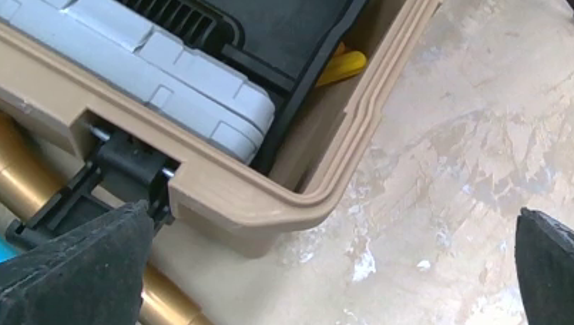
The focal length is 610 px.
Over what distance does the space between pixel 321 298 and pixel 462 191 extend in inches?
5.81

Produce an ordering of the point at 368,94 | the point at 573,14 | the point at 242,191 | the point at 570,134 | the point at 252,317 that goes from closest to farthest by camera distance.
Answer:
the point at 242,191 → the point at 368,94 → the point at 252,317 → the point at 570,134 → the point at 573,14

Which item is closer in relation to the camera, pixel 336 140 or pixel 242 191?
pixel 242 191

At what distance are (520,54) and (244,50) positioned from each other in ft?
0.904

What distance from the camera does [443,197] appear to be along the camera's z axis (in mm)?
490

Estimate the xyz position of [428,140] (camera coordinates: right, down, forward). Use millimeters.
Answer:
(120, -19, 508)

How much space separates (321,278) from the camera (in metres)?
0.452

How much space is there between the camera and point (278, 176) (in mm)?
468

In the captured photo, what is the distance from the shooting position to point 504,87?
1.775ft

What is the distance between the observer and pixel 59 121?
0.937ft

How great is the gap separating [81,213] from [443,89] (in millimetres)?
334

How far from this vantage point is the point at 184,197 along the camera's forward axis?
0.935 feet

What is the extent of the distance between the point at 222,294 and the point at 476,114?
263mm

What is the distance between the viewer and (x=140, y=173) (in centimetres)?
29.9

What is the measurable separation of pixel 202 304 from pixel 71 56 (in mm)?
193

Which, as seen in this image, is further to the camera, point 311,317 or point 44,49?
point 311,317

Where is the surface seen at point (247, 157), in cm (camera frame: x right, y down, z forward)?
(-2.0, -0.3, 33.5)

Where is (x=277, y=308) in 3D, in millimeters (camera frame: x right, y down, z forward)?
(-5, 101, 439)

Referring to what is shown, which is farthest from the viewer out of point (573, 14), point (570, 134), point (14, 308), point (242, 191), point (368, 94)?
point (573, 14)

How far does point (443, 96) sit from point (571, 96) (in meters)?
0.133

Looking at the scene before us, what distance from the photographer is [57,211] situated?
30.3cm

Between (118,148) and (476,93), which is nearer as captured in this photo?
(118,148)

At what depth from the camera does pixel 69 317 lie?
112mm
